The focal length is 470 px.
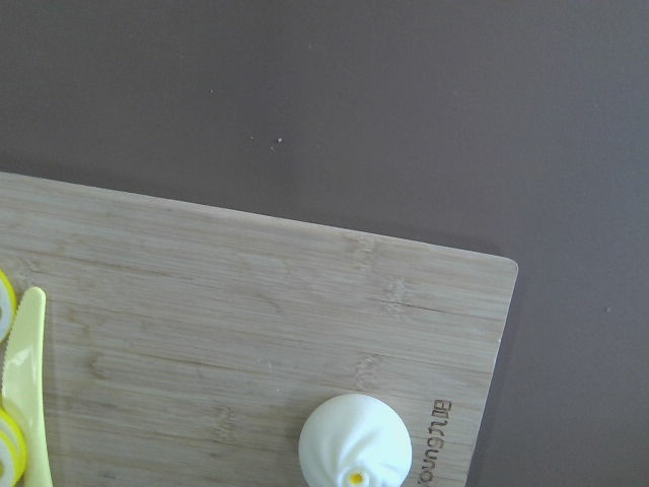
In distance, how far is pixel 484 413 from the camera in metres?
0.244

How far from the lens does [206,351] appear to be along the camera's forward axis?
0.784 ft

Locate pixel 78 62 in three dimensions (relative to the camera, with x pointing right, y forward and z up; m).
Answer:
(-0.117, 0.224, 0.088)

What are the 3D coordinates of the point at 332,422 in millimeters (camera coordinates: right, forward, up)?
(3, 227, -85)

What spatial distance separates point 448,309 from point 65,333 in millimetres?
193

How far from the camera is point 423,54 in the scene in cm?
22.1

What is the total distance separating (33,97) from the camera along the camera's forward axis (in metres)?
0.227

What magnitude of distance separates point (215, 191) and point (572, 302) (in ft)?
0.611

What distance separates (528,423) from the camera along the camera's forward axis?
24.7cm

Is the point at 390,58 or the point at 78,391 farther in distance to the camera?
the point at 78,391

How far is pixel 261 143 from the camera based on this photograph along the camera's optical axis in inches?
8.98

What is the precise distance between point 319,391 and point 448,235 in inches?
3.99

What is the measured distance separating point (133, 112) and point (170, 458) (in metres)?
0.178

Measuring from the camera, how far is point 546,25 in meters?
0.217

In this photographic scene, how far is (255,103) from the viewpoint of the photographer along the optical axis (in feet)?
0.741

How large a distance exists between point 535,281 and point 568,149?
0.066 m

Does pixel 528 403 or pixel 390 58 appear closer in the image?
pixel 390 58

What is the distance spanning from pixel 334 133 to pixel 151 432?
0.181 meters

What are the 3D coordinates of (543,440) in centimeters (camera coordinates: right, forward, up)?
(11.5, 24.9, -10.3)

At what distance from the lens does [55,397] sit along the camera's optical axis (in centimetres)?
24.5
